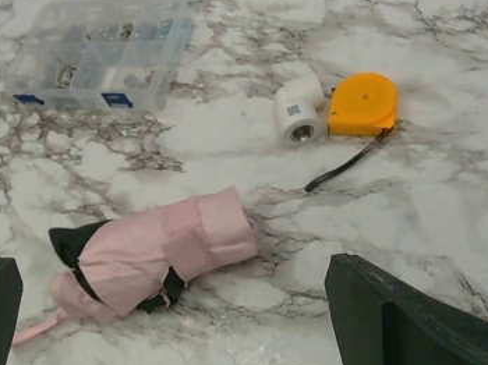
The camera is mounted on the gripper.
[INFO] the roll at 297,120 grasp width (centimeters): 3.7
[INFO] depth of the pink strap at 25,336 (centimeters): 50.3
